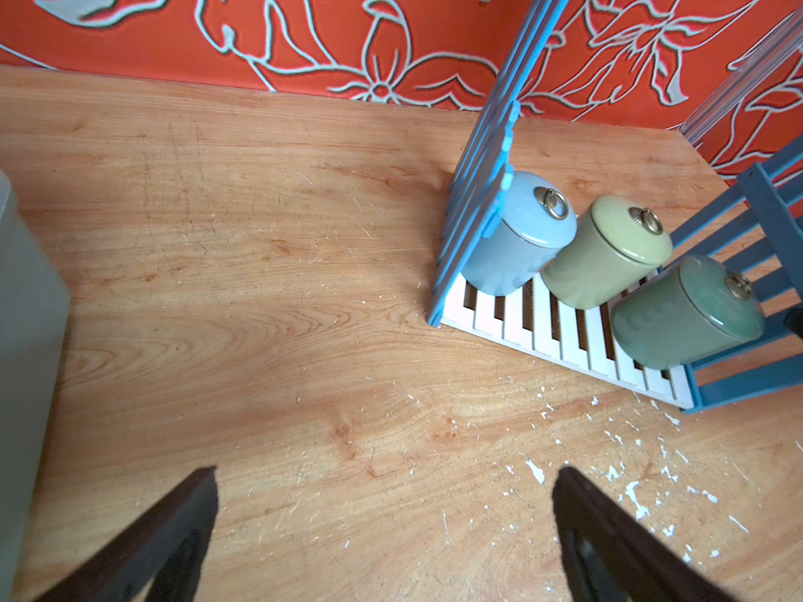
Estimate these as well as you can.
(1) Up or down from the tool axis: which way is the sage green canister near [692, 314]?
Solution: Down.
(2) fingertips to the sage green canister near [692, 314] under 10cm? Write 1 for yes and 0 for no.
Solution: 0
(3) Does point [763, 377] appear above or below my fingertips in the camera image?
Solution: Above.
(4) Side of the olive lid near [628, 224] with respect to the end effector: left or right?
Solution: Right.
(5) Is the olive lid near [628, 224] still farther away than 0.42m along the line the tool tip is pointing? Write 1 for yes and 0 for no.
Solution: 0
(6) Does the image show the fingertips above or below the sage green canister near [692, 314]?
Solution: Below.
